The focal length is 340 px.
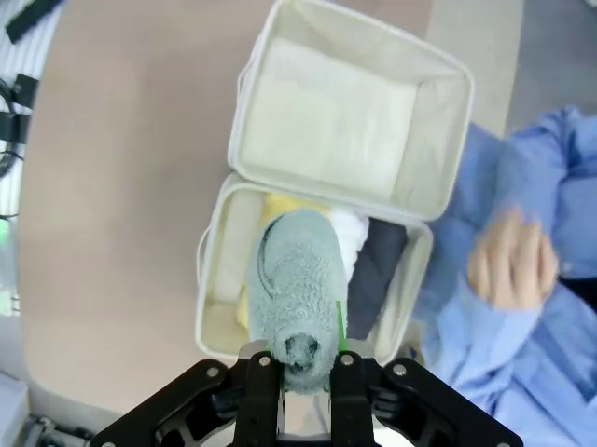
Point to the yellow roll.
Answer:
(279, 207)

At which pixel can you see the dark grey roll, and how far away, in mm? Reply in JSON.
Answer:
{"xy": [376, 270], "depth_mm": 489}

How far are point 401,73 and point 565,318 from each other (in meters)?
0.410

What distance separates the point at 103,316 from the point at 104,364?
0.109 meters

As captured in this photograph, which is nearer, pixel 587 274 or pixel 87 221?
pixel 587 274

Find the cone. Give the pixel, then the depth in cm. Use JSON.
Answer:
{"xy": [297, 278], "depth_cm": 14.3}

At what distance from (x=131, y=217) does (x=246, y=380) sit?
17.71 inches

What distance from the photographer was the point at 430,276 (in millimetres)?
540

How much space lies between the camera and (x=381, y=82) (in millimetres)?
490

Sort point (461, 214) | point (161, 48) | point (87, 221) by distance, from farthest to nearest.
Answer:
point (461, 214)
point (87, 221)
point (161, 48)

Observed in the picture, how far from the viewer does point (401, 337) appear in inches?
17.98

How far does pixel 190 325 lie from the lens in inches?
21.12

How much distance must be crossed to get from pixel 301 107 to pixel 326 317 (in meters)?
0.416

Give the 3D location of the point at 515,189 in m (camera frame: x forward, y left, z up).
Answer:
(0.402, -0.301, 0.059)

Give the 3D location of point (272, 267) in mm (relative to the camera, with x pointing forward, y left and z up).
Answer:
(162, 13, -17)

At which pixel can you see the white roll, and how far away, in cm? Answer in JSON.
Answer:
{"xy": [353, 231], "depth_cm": 45.5}

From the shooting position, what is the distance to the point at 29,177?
1.359ft

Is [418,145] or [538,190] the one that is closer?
[538,190]

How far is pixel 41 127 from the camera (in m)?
0.400

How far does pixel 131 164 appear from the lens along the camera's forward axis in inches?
17.78

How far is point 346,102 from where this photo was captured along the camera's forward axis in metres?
0.489
